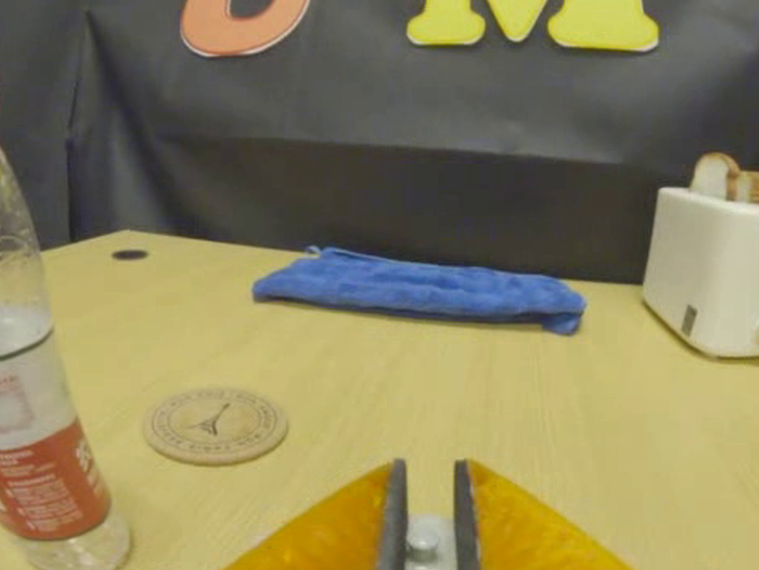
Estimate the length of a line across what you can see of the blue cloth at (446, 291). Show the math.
Physical span ~ 34.3 cm
Edges: (275, 271), (583, 307)
Apparent span = sqrt((583 - 275)**2 + (307 - 271)**2) = 310 px
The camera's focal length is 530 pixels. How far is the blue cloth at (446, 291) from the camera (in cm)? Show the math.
Depth = focal length * physical span / apparent span = 530 * 34.3 / 310 = 58.6 cm
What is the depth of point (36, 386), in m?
0.14
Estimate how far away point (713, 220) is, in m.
0.46
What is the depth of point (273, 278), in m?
0.57
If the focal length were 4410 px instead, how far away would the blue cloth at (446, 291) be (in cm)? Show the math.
Depth = focal length * physical span / apparent span = 4410 * 34.3 / 310 = 487.9 cm
